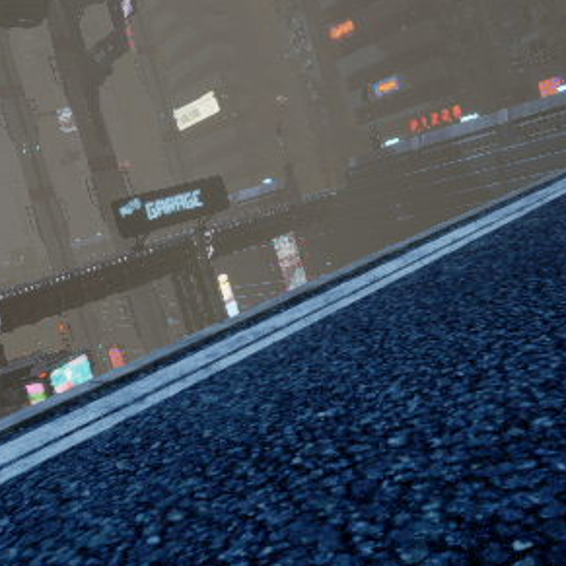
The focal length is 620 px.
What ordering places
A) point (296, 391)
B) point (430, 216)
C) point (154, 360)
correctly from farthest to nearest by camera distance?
1. point (430, 216)
2. point (154, 360)
3. point (296, 391)

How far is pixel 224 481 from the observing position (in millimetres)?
2144

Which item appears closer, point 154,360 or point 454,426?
point 454,426

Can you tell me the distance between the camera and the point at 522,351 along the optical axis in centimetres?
265

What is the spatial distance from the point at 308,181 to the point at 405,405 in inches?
2907

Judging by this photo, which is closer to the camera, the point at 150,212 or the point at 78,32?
the point at 150,212

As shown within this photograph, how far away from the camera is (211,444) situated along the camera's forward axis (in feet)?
8.23

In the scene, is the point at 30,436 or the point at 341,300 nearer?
the point at 30,436

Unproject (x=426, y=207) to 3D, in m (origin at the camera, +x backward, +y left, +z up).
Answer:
(-41.51, -9.22, 5.07)

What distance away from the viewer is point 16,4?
3605 cm

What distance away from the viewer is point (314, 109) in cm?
5889

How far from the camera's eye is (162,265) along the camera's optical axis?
35.6 m

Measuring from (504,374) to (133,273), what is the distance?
33.0 meters

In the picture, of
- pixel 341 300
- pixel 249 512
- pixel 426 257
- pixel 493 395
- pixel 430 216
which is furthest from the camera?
pixel 430 216

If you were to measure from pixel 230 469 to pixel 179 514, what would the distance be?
285mm

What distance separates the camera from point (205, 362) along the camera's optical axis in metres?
3.89

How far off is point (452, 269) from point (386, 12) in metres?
50.3

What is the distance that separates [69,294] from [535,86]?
36.7 meters

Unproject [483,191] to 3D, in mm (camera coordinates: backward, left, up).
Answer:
(-38713, -11940, 5645)

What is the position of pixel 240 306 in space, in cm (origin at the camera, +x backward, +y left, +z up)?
(-5724, 415, -202)

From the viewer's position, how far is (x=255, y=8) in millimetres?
72160

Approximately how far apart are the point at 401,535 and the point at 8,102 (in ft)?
186

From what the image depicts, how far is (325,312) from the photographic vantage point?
14.5 feet
